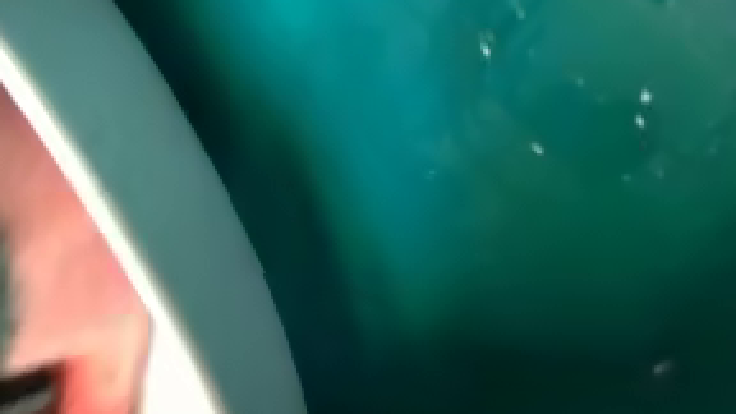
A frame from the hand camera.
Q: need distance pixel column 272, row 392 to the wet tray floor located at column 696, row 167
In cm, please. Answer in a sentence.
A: My estimate is 4.1 centimeters.
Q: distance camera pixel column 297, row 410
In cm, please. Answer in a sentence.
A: Its depth is about 7.9 centimeters.
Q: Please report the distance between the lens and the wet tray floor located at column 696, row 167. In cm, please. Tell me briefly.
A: About 5.8 centimeters from the camera.
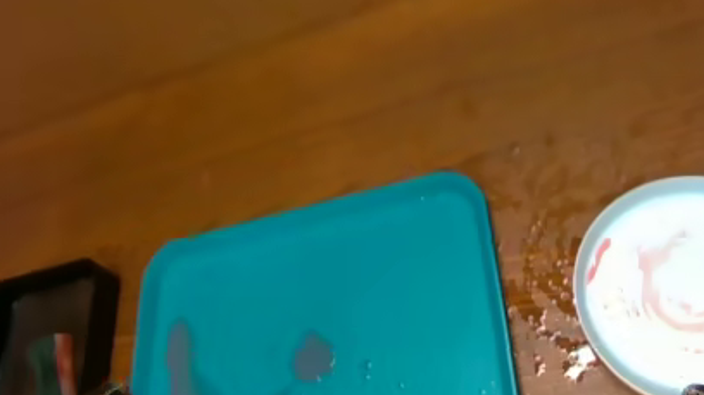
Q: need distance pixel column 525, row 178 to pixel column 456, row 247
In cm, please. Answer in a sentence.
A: My estimate is 9.6 centimeters.
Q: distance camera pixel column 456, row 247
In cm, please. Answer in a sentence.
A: Its depth is about 53.4 centimeters.
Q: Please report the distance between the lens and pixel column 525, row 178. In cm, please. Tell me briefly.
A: About 53.6 centimeters from the camera.
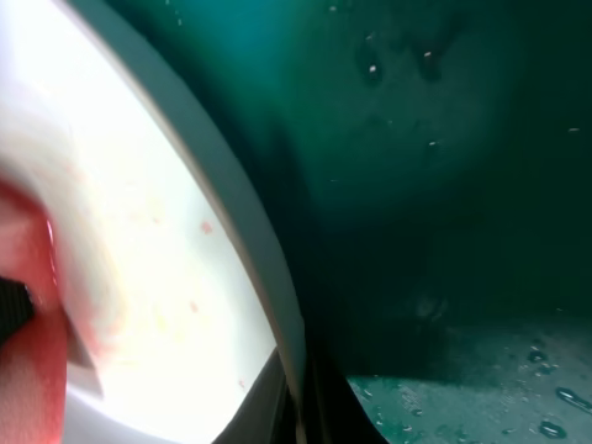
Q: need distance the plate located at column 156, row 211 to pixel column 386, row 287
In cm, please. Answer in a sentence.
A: My estimate is 5.7 centimeters.
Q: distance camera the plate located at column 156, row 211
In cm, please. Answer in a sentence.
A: Its depth is about 9.8 centimeters.
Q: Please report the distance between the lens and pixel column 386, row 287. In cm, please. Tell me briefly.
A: About 8.1 centimeters from the camera.
